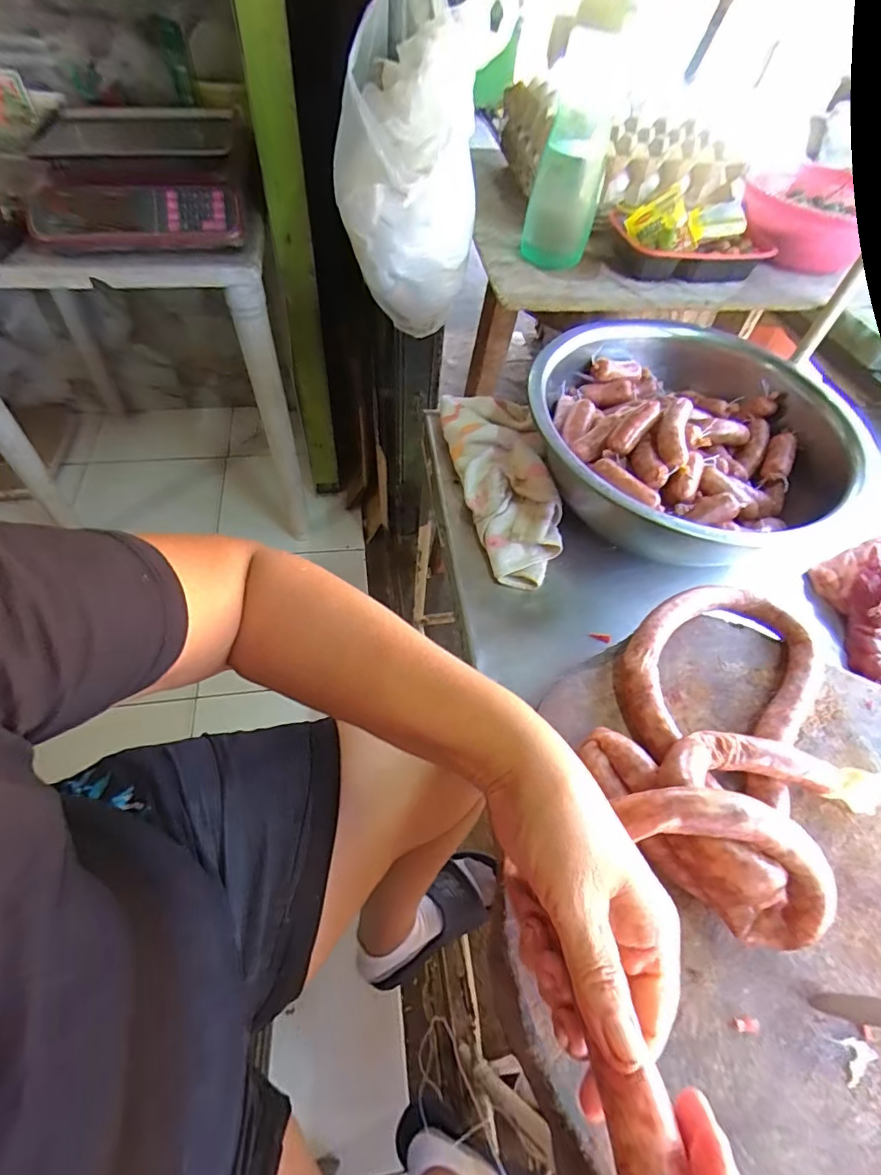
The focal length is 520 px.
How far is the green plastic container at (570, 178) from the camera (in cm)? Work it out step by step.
Edges: (584, 112), (545, 270)
Real size ≈ 21.8 cm
Size in pixels = √((584 - 545)² + (270 - 112)²) = 163 px
Distance from the camera = focal length × real size / size in pixels = 520 × 21.8 / 163 = 69.5 cm
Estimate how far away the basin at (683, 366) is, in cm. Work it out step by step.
Edges: (545, 453), (880, 453)
Real size ≈ 40.3 cm
Size in pixels = 880 - 545 = 335 px
Distance from the camera = focal length × real size / size in pixels = 520 × 40.3 / 335 = 62.6 cm
